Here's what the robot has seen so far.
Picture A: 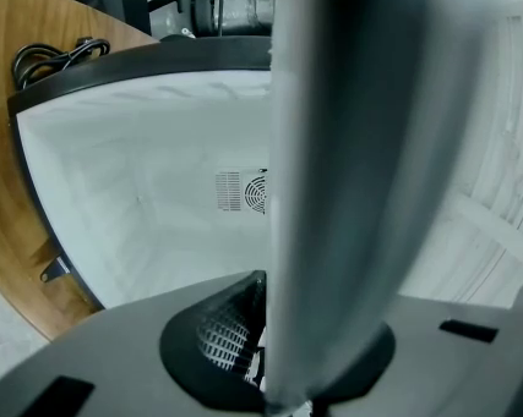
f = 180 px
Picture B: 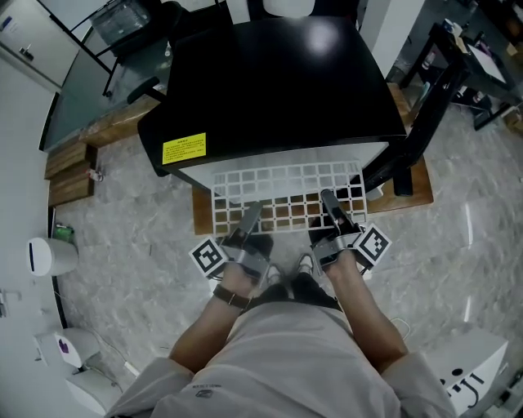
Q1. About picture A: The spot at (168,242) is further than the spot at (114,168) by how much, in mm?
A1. 165 mm

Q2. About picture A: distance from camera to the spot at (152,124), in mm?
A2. 286 mm

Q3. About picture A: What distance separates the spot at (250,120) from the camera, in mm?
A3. 292 mm

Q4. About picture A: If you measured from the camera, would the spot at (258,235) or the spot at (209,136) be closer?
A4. the spot at (209,136)

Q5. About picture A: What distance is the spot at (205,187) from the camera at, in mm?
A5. 355 mm

